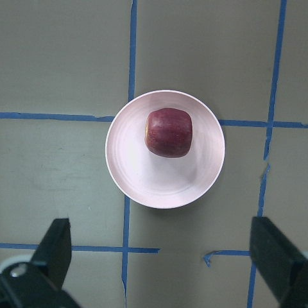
How far away from the fingertips is the dark-red apple at (169, 133)? Answer in cm. Answer in a sentence.
It measures 28.3 cm.
In the approach direction, what's the distance between the fingertips and the wide pale-pink plate at (138, 183)? Answer in cm. Tell me briefly.
Still 35.0 cm.
With a tolerance of 5 cm, is the gripper pointed at the wide pale-pink plate at (138, 183)? True or false?
False
